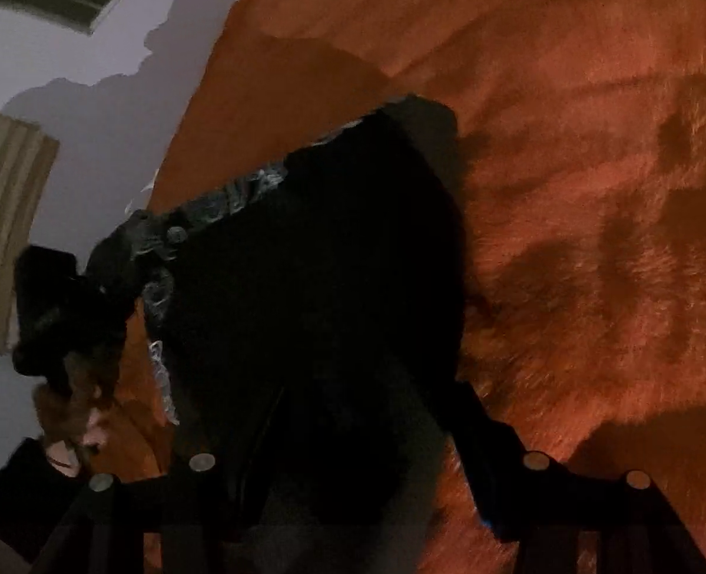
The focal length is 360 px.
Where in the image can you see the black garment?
[323,276]

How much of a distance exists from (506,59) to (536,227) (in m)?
0.089

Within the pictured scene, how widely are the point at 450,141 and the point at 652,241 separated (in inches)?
4.55

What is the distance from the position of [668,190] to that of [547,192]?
4.7 centimetres

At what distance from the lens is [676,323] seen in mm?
78

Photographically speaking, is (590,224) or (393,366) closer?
(590,224)

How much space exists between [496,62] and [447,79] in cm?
2.8

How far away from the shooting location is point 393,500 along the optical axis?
13.7cm

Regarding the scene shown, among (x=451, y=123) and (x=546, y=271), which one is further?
(x=451, y=123)

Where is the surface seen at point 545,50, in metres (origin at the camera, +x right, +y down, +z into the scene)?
(0.087, -0.110, 0.122)

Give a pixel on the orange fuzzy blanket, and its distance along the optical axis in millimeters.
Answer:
[635,228], 92 millimeters

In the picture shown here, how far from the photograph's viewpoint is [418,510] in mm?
132

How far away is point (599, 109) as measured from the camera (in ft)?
0.341

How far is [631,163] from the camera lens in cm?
9.3

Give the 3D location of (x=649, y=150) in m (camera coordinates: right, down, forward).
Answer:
(0.104, -0.049, 0.089)

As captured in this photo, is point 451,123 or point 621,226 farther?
point 451,123

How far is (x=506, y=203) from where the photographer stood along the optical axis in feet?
0.421

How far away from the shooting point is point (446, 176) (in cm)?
17.2

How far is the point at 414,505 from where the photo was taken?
133 mm
